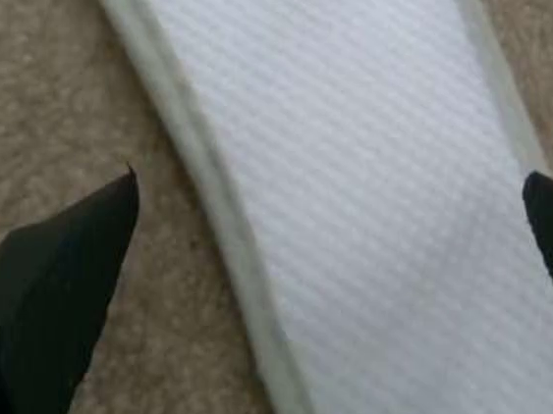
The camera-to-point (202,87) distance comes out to 143 mm.
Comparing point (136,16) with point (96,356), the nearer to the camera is point (96,356).
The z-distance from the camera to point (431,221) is 143 mm.
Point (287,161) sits 141 mm from the camera.
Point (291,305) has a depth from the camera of 131 mm.
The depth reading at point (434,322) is 138 mm.
